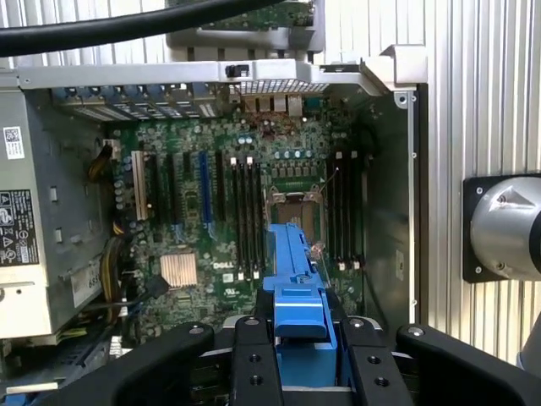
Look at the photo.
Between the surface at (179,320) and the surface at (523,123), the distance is 58cm.
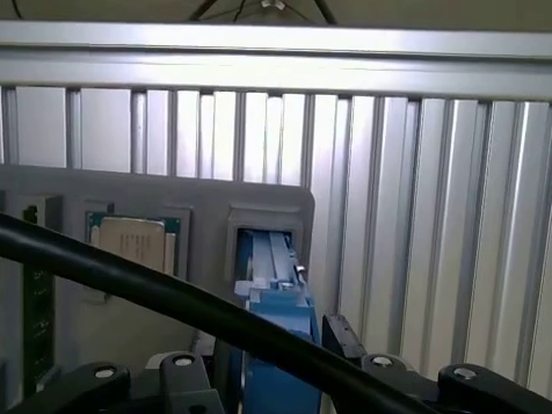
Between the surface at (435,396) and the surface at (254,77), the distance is 20cm.
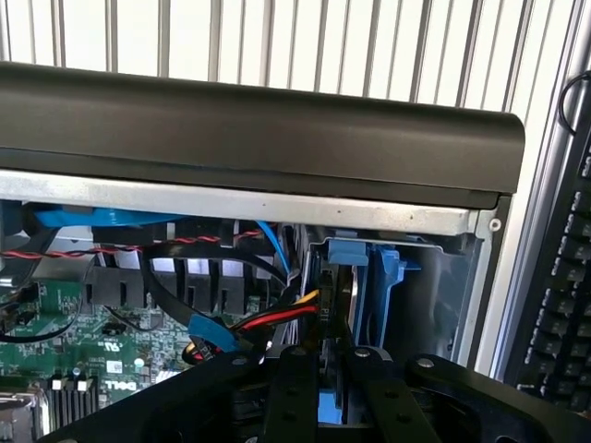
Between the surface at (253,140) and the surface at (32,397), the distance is 34cm.
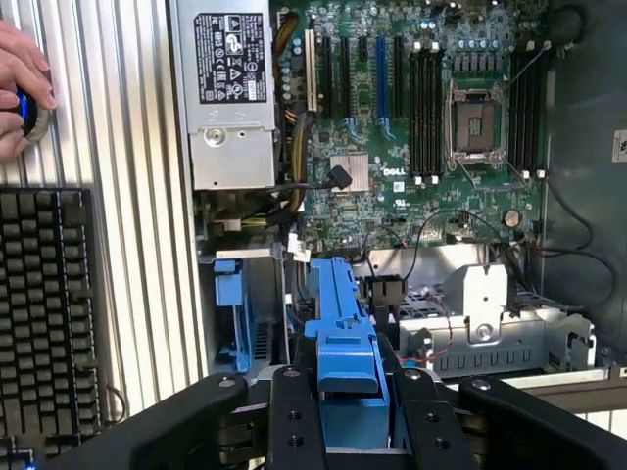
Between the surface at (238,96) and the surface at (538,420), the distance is 28cm.
